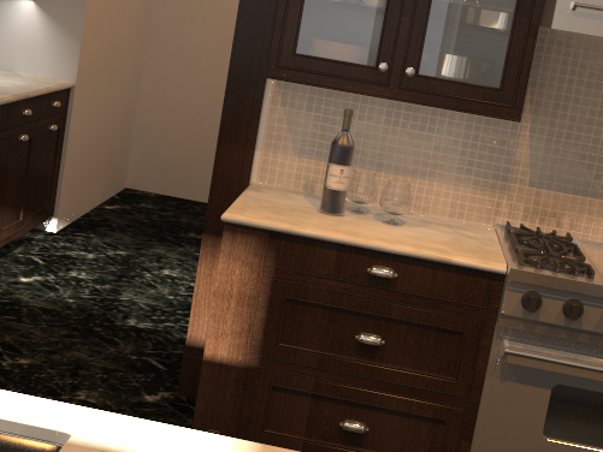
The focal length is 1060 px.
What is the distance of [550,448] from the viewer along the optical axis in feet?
11.6

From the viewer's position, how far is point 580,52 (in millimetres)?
3864

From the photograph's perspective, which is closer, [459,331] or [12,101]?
[459,331]

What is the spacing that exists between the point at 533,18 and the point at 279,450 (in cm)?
220

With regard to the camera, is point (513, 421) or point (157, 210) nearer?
point (513, 421)

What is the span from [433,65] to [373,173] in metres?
0.46

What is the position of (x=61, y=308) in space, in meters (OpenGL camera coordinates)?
(-1.13, -0.39, -5.06)

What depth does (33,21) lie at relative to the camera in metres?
6.07

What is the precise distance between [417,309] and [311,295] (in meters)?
0.35

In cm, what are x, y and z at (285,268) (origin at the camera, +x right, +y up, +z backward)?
(-5, -14, -353)

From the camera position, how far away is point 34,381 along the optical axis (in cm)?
419

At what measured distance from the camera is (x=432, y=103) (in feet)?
12.0

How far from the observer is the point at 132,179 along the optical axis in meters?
7.81

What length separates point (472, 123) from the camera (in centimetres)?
396

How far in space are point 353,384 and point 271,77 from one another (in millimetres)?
1087

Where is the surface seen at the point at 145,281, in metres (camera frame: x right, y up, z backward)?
(-0.83, -0.29, -5.67)

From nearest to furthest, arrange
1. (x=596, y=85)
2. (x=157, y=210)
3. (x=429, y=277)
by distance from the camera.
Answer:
1. (x=429, y=277)
2. (x=596, y=85)
3. (x=157, y=210)

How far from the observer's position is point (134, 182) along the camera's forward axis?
781 centimetres

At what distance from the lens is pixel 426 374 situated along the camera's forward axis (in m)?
3.55

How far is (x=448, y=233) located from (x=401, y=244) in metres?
0.34

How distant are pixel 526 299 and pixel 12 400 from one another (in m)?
1.96

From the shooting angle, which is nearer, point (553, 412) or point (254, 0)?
point (553, 412)

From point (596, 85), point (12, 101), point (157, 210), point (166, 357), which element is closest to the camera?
point (596, 85)
